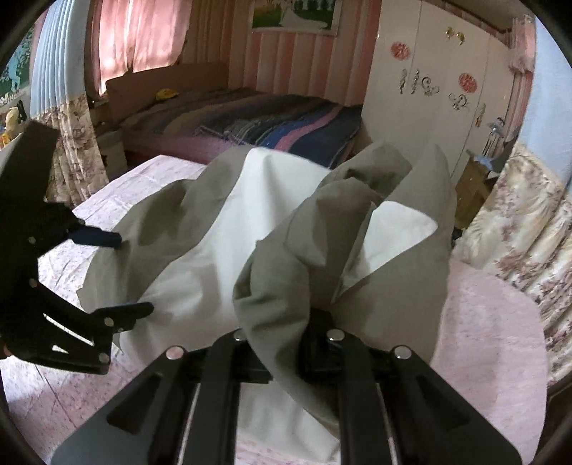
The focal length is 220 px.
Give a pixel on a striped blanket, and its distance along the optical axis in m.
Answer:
(271, 125), 1.296 m

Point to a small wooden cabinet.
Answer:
(475, 179)

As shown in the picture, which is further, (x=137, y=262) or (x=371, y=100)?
(x=371, y=100)

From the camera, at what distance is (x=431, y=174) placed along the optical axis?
0.468 ft

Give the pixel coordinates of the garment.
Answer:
(286, 272)

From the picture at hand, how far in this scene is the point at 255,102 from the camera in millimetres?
1889

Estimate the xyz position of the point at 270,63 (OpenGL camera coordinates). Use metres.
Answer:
(-0.225, 2.433, -2.407)

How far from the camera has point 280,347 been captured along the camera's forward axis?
7.3cm

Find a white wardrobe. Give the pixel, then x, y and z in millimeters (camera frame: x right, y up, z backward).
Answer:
(429, 93), at (1417, 1408, -1491)

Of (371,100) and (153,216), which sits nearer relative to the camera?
(153,216)

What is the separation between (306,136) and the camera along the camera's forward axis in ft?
3.960

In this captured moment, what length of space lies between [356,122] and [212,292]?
6.729 feet

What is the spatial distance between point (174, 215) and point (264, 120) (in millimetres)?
1369

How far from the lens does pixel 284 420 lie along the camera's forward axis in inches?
4.98

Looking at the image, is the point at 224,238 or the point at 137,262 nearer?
the point at 137,262

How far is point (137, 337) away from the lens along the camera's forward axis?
0.459 ft

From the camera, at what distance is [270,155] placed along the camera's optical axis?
0.943 feet

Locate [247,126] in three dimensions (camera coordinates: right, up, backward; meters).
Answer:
(-0.240, 0.666, -1.222)

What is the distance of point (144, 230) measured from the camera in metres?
0.198

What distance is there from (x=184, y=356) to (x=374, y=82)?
8.075 feet

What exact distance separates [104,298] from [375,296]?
0.744 ft
